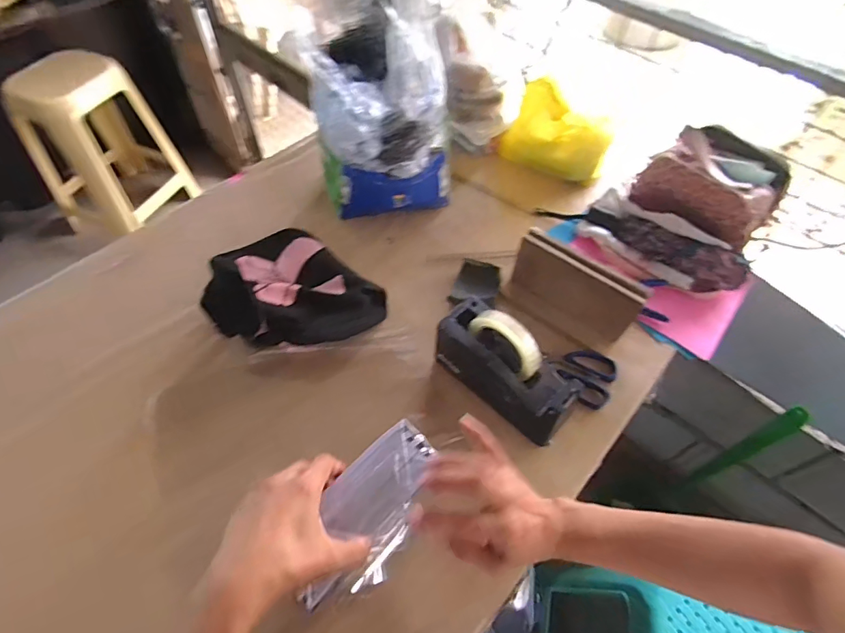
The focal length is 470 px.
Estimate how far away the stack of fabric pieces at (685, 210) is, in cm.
78.1
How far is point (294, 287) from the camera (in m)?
0.653
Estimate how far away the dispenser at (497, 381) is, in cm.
62.1
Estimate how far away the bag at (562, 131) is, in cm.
87.1
